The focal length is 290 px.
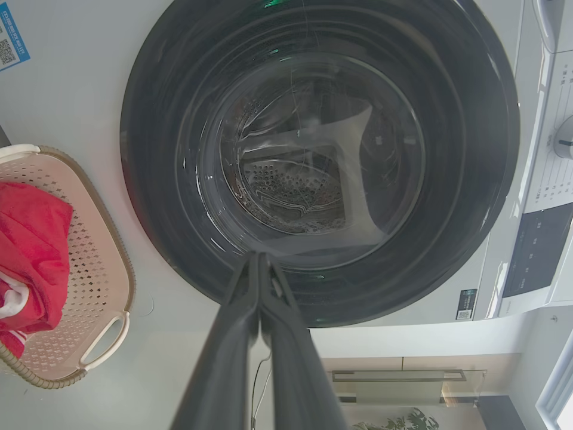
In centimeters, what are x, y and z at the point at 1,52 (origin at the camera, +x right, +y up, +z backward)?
(-35.2, 20.3, -30.3)

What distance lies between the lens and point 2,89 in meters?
0.32

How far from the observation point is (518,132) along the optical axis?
1.046ft

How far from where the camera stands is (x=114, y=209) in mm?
409

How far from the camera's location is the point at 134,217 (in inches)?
16.22

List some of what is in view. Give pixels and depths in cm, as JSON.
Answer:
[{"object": "door", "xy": [319, 161], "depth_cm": 41.5}]

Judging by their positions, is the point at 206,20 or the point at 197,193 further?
the point at 197,193

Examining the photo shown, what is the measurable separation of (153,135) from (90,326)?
11.62 inches

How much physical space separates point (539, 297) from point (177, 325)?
1.888ft

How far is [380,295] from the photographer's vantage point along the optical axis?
0.42 meters

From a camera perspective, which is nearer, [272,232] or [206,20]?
[206,20]

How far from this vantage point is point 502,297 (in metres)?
0.44

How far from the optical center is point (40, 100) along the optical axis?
331mm

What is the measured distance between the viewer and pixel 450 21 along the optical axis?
27.6 cm

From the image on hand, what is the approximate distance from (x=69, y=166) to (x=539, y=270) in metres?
0.65

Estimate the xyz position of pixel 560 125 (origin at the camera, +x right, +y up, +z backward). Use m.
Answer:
(0.299, 0.099, -0.333)

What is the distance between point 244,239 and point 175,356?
60.0cm
